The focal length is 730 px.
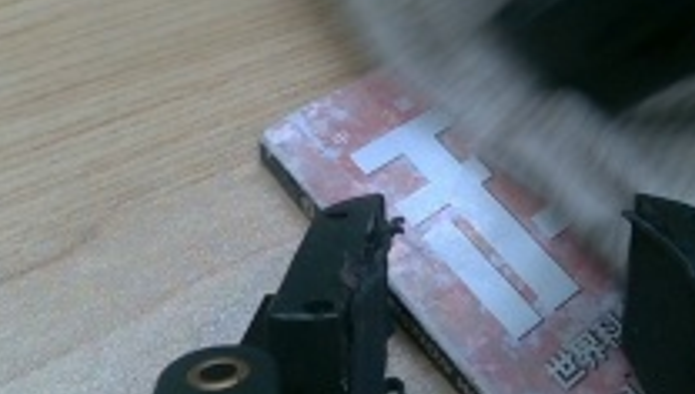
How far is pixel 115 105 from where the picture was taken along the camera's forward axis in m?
0.132

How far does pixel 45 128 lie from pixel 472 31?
76 millimetres

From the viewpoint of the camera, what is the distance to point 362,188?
4.66 inches

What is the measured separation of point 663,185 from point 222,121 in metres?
0.075

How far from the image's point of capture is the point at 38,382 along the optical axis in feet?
0.343

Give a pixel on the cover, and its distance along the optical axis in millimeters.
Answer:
[482, 255], 113 millimeters

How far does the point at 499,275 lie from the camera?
111 mm

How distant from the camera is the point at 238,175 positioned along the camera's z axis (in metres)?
0.125

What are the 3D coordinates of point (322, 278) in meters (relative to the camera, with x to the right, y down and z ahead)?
(-0.002, 0.008, 0.076)

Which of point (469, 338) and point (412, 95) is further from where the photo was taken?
point (412, 95)

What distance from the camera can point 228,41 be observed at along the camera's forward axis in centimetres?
14.2

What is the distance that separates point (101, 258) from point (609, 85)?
0.266ft

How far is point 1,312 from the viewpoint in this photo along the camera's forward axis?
110 mm

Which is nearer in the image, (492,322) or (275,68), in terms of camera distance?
(492,322)

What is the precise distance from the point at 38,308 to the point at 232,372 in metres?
0.056

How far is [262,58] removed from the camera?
140 millimetres

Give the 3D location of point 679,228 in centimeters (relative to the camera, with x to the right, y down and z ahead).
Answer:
(3.9, 0.4, 8.1)
